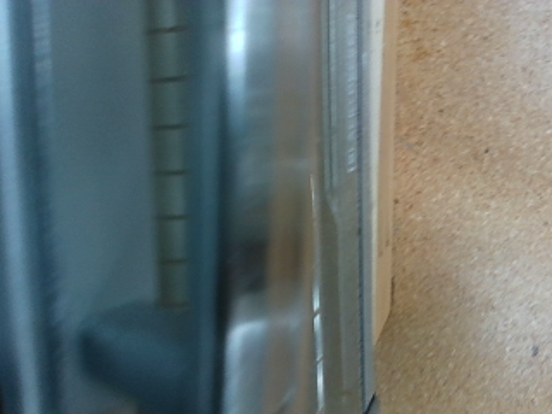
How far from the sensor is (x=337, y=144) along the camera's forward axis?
235 mm

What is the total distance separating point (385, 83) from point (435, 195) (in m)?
0.08

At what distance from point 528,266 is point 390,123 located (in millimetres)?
113

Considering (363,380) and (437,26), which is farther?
(437,26)

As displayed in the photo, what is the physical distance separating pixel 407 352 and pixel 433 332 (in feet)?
0.07

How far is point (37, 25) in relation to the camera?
0.10 metres

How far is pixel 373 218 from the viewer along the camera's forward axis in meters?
0.26

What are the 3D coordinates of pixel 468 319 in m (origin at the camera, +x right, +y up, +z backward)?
(0.109, -0.067, -0.314)

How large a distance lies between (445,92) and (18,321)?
0.26 m

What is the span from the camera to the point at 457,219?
0.31 m

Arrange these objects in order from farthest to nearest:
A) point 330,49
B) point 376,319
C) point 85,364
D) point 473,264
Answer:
point 473,264 > point 376,319 > point 330,49 > point 85,364

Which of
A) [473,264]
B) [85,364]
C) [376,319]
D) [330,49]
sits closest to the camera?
[85,364]

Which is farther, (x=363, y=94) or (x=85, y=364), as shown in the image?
(x=363, y=94)

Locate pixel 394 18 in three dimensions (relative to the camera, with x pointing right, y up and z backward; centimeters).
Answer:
(5.9, 10.1, -28.6)

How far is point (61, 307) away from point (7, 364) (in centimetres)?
1.5

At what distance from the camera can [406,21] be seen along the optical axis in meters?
0.31

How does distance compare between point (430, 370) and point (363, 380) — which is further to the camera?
point (430, 370)

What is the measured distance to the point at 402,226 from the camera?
320mm

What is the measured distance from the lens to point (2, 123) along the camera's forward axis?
0.10m

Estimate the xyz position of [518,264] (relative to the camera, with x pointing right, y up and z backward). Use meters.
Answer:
(0.133, -0.033, -0.302)

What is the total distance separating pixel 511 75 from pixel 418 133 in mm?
58

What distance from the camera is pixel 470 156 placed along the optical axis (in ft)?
0.99

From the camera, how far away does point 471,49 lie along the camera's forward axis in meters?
0.30
